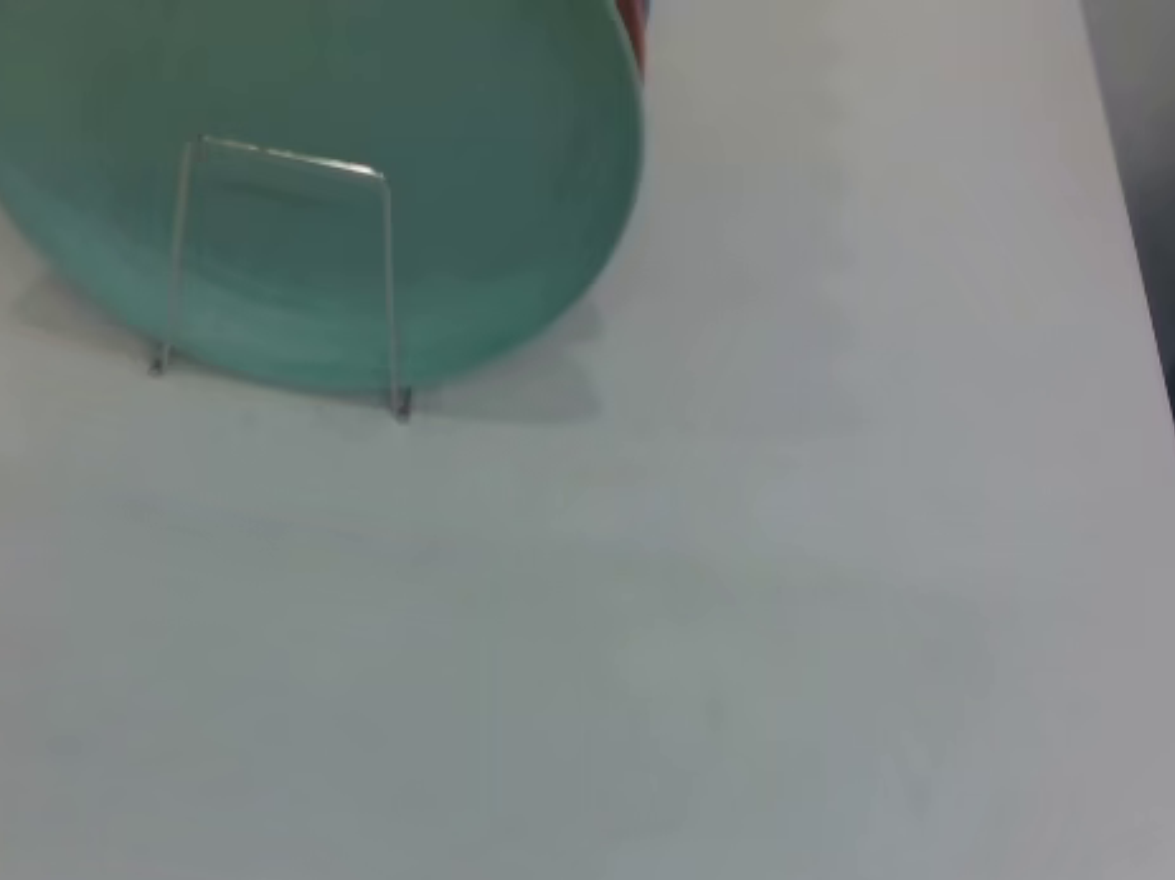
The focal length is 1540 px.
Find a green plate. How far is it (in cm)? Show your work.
Position in the image: (478, 153)
Edge pixels: (6, 210), (630, 210)
Size in pixels = 630 - 6 = 624 px
True size ≈ 20.1 cm
Depth = focal length · true size / size in pixels = 1540 · 20.1 / 624 = 49.6 cm
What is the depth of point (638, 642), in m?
0.493
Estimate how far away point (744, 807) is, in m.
0.468
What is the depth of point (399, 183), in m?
0.511
